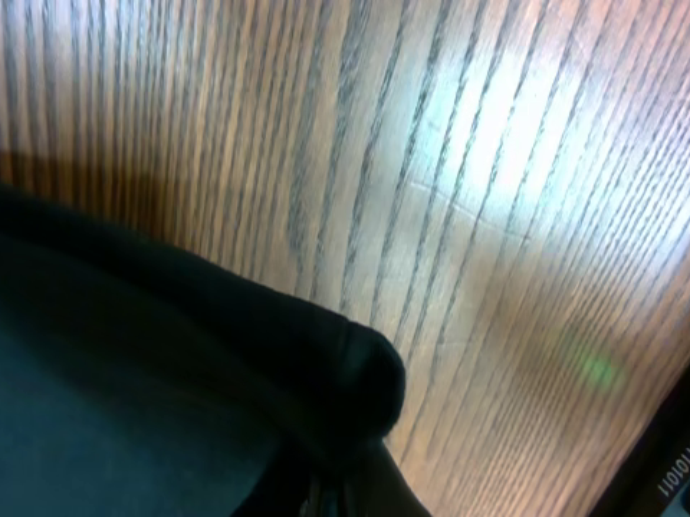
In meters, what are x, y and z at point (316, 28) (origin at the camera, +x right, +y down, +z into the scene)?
(-0.007, -0.059, 0.119)

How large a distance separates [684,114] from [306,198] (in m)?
0.132

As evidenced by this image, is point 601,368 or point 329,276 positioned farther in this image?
point 601,368

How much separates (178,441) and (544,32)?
17.1 cm

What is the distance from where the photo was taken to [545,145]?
152 millimetres

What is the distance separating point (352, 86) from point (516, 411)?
157 mm

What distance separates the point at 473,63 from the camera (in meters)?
0.134

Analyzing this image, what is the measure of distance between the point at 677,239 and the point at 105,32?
0.682 feet

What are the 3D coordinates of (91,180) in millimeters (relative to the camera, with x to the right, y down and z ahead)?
(-67, -21, 121)

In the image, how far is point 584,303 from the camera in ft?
0.617

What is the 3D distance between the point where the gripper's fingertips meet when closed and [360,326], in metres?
0.066

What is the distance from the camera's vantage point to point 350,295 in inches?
6.21

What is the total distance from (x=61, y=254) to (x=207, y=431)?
0.073m

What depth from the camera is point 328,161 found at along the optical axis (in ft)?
0.444

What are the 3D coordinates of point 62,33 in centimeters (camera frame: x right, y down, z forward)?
(-6.6, -5.2, 10.5)

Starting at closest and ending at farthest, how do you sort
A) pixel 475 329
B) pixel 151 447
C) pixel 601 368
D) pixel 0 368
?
pixel 0 368
pixel 151 447
pixel 475 329
pixel 601 368

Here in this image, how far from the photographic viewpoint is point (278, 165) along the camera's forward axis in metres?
0.132

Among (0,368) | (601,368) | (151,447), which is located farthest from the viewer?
(601,368)

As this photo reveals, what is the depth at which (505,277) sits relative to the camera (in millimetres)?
172

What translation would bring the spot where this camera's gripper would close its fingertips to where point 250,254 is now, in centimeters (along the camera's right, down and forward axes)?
(-2.6, -3.6, 4.7)

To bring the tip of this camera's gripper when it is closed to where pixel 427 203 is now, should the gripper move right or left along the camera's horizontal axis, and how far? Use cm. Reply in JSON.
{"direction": "right", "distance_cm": 2.9}

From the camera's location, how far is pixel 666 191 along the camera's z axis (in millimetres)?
173

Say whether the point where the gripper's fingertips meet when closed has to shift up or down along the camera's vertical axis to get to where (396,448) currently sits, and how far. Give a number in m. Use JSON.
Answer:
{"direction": "down", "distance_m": 0.046}

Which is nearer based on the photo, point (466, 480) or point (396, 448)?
point (396, 448)

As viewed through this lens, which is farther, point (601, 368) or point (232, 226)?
point (601, 368)

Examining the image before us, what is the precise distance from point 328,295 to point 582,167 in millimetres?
96

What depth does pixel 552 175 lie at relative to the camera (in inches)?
6.20
